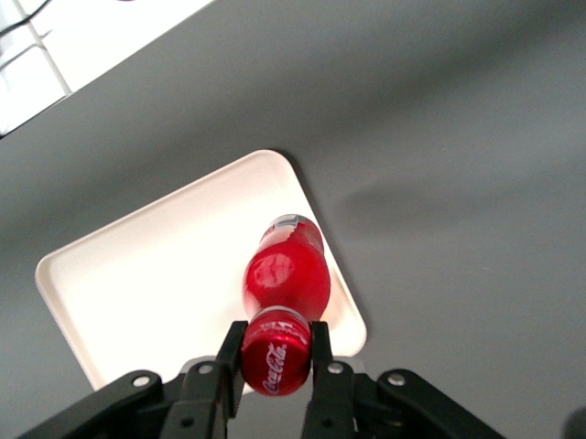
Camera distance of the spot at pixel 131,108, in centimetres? around 40.2 centimetres
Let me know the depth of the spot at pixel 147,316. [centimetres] around 44.0 centimetres
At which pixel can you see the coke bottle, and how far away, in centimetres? 285,274, 16.6 centimetres
